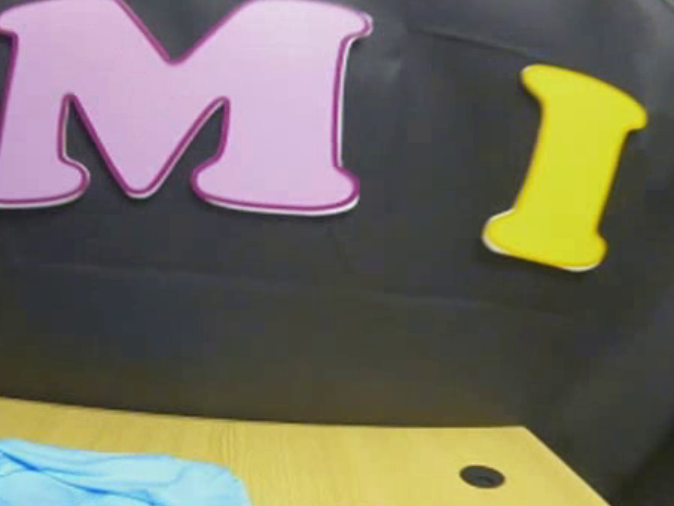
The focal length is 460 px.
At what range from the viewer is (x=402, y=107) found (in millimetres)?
429

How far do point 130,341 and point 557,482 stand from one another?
59.8 cm

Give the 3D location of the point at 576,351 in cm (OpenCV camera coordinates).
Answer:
(37.8, 13.4, 59.1)

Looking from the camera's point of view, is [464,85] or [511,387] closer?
[464,85]

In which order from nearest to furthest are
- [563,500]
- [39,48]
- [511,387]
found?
[39,48]
[563,500]
[511,387]

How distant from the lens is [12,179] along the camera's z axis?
36.1 centimetres

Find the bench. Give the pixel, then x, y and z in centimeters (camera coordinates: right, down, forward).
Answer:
[337,462], at (1.0, 27.5, 48.2)

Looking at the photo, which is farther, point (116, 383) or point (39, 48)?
point (116, 383)

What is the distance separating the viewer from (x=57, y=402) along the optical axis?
1.560 feet

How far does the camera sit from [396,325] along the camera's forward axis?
0.52 m

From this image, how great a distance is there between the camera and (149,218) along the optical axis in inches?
16.23

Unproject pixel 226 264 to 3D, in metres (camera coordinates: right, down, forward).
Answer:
(-0.111, 0.012, 0.449)

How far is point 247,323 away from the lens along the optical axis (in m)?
0.48

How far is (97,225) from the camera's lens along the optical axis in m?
0.40

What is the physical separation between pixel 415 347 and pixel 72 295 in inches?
15.92

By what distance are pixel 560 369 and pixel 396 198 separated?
398 mm

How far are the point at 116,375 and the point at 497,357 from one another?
497 millimetres

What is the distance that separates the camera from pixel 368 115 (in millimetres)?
424
